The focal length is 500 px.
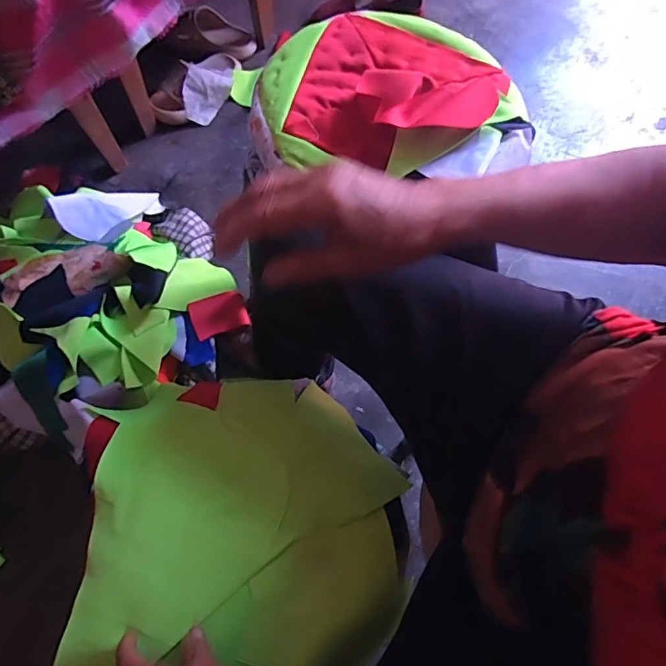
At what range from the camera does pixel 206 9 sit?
1113mm

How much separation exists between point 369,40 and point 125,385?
561mm

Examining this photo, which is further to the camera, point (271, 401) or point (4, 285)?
point (4, 285)

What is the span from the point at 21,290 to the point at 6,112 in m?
0.259

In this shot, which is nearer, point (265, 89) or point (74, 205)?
point (265, 89)

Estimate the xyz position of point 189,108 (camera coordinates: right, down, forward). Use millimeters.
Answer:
(-303, -473, 1042)

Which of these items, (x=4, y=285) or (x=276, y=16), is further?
(x=276, y=16)

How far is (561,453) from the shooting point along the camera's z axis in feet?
1.111

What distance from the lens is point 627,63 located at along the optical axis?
119.8cm

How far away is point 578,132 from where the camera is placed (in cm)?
110.6

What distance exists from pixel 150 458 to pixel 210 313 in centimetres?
35.9

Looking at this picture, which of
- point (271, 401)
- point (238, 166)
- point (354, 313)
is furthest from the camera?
point (238, 166)

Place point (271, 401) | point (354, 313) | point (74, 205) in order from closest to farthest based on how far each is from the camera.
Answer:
point (354, 313) → point (271, 401) → point (74, 205)

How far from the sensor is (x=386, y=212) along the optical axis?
0.300 metres

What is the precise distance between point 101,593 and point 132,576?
0.033 m

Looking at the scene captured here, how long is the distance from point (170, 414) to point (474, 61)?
0.522m

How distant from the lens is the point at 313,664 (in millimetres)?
454

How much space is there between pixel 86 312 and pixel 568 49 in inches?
49.58

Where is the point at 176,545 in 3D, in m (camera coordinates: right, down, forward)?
(-0.148, 0.202, 0.471)

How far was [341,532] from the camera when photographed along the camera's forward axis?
49.3 cm

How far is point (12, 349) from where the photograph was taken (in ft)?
2.370

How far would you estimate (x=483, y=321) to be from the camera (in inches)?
16.79

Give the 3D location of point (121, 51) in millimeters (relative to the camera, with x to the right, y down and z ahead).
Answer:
(-313, -417, 730)
